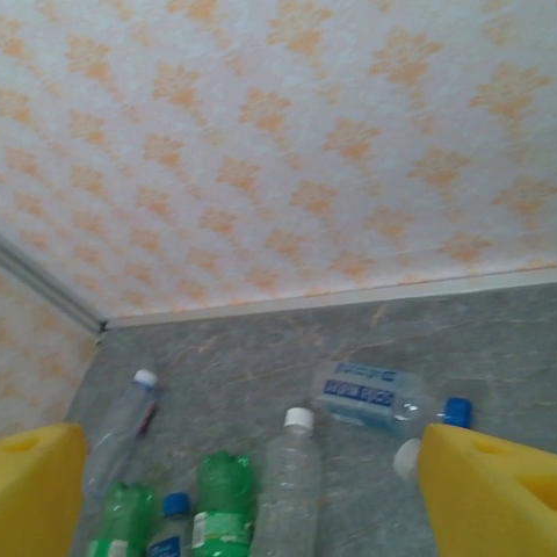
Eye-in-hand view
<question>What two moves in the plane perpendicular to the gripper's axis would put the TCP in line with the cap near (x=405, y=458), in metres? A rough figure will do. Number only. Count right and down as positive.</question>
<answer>[+0.14, +0.27]</answer>
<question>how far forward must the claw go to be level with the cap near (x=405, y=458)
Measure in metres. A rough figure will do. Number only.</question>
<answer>0.24</answer>
